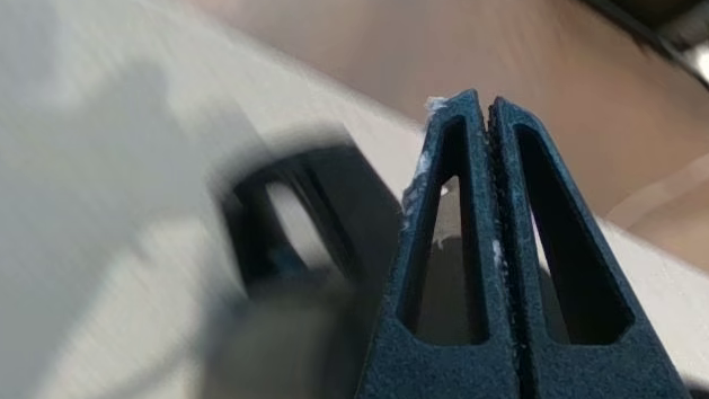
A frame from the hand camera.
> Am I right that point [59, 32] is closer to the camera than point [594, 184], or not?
Yes
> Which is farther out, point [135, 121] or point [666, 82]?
point [666, 82]
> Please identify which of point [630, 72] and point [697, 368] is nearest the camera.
point [697, 368]
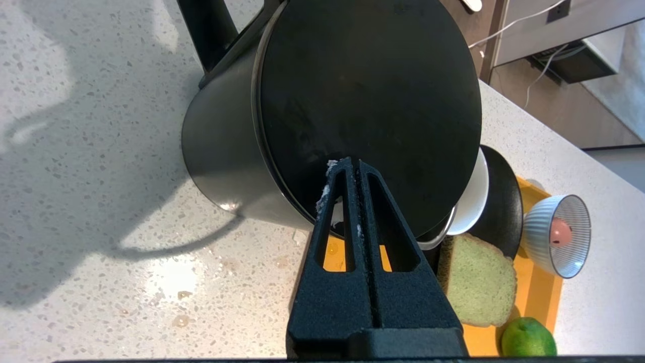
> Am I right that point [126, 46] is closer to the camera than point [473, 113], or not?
No
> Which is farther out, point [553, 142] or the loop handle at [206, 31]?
point [553, 142]
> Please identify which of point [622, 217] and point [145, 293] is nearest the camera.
point [145, 293]
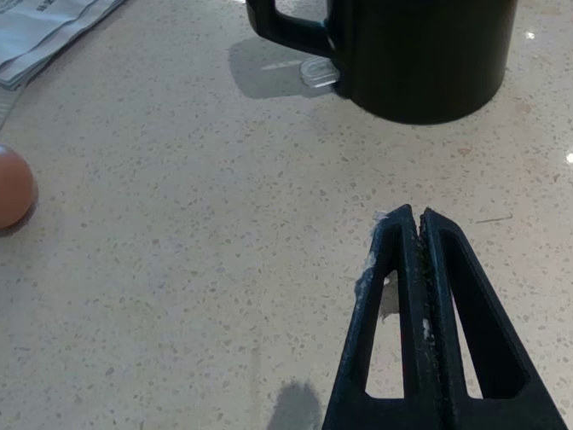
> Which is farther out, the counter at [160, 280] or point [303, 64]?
point [303, 64]
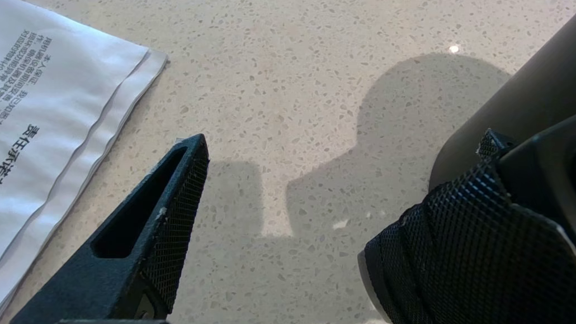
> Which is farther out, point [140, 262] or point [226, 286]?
point [226, 286]
